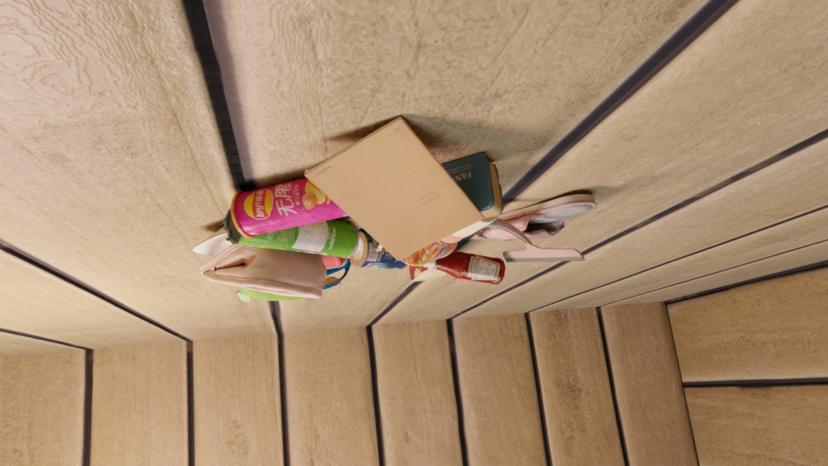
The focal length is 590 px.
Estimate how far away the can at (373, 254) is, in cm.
121.8
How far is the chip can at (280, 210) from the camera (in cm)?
86.6
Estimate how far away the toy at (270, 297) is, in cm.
141.1
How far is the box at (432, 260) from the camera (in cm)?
144.1
